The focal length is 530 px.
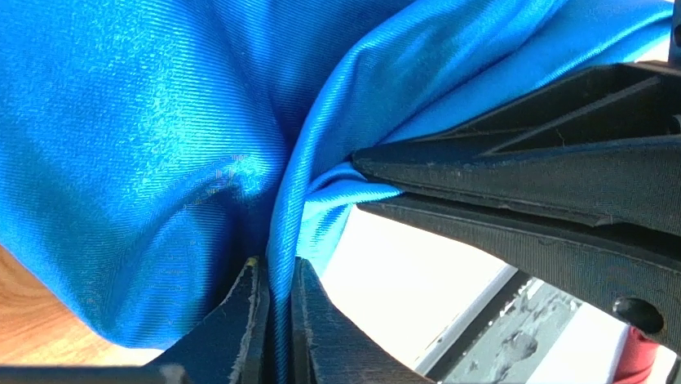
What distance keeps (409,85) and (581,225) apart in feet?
0.205

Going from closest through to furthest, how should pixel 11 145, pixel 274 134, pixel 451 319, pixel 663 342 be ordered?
pixel 11 145 → pixel 663 342 → pixel 274 134 → pixel 451 319

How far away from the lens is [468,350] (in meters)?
0.322

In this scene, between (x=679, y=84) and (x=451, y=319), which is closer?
(x=679, y=84)

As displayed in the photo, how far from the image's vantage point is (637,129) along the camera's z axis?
0.143 meters

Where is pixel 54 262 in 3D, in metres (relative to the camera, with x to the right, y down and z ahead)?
(-0.059, 0.014, 0.102)

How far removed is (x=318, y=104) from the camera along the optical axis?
0.137m

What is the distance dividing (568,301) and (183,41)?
0.406m

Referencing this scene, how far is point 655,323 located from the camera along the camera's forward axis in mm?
115

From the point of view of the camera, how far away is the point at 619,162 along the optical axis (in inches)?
4.38

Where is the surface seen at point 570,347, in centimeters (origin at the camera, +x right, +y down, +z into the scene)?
(21.8, 14.9, 52.6)

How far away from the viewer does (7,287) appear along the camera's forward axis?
10.4cm

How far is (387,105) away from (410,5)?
0.028 metres

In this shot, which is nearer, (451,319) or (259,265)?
(259,265)

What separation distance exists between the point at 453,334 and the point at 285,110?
0.687 ft

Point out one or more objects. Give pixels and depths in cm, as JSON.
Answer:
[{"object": "napkin", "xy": [96, 89], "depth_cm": 10.1}]

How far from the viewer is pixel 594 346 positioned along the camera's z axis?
623 millimetres

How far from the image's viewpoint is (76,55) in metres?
0.097
